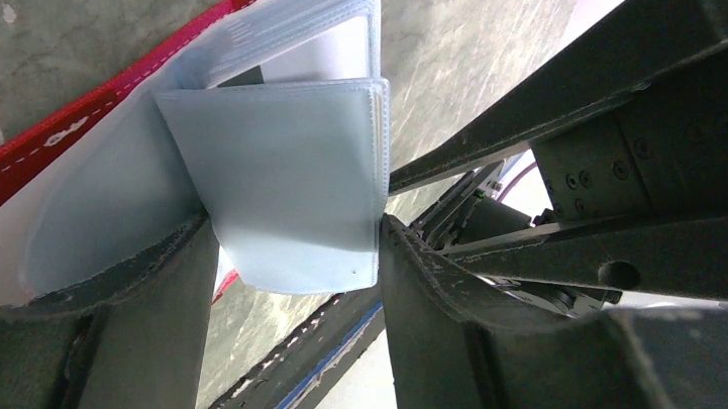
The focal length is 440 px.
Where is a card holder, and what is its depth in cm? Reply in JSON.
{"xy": [283, 143], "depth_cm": 11.2}
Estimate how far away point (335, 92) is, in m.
0.101
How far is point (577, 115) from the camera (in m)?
0.121
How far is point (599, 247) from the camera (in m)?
0.120
